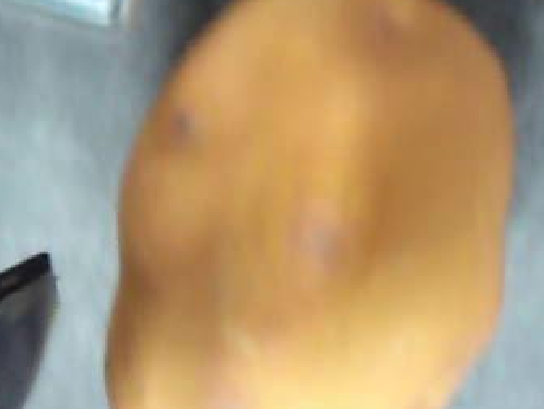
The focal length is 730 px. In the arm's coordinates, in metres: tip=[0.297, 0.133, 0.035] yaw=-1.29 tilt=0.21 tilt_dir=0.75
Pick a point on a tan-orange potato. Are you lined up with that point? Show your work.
Tan-orange potato: pixel (315, 202)
Spot straight below the gripper: (311, 272)
Error right in the picture ~ 0.003 m
Error up in the picture ~ 0.022 m
Picture right, in the arm's axes = (cos(yaw), sin(yaw)) = (cos(-1.29), sin(-1.29)) = (0.277, -0.961)
Picture up, in the arm's axes = (-sin(yaw), cos(yaw)) = (0.961, 0.277)
Move = error right * picture right + error up * picture up = 0.003 * (0.277, -0.961) + 0.022 * (0.961, 0.277) = (0.022, 0.003) m
Goal = tip + move = (0.297, 0.133) + (0.022, 0.003) = (0.319, 0.136) m
Distance to move = sqrt(0.022**2 + 0.003**2) = 0.022 m
Lined up (within 0.02 m)? 0.022 >= 0.02, so no
